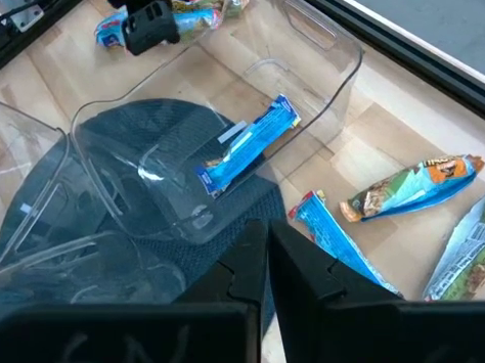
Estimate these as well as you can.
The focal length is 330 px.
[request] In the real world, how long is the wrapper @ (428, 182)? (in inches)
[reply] It measures roughly 5.1 inches.
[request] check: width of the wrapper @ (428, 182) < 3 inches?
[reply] yes
